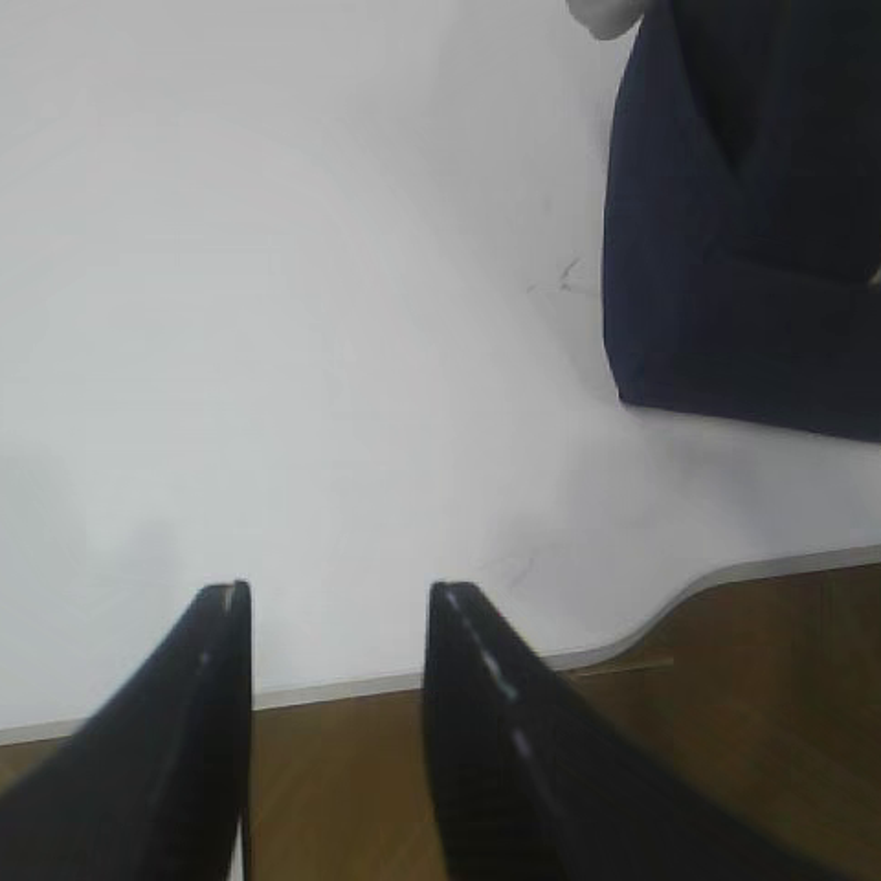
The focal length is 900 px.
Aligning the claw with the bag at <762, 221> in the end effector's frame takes 133 millimeters to the right and 29 millimeters up.
